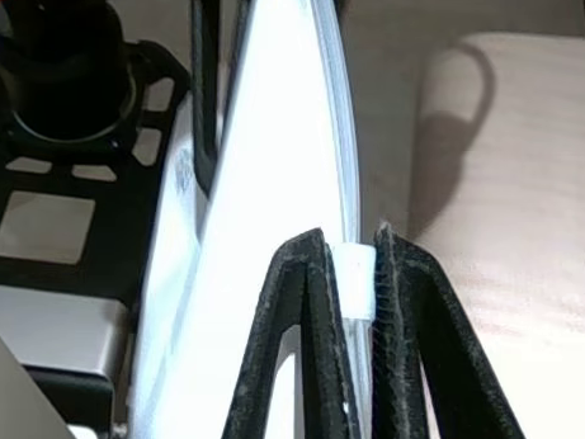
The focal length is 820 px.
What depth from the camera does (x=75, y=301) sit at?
1.689ft

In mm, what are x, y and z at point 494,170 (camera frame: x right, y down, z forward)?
(99, -24, 406)

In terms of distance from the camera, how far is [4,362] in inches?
12.03

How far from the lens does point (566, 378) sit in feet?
1.12

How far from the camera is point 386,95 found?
4.954ft

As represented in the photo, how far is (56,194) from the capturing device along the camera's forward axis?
575mm

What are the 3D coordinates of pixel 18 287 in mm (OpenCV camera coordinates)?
(-176, 43, 520)

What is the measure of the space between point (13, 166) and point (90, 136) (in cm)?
6.1

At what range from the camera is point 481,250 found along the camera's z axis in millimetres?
380

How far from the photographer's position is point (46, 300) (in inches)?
20.26

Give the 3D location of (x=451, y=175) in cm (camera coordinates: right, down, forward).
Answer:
(7.8, -2.1, 40.7)

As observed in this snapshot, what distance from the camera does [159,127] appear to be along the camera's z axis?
607 mm

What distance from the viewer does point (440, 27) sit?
1.61 meters
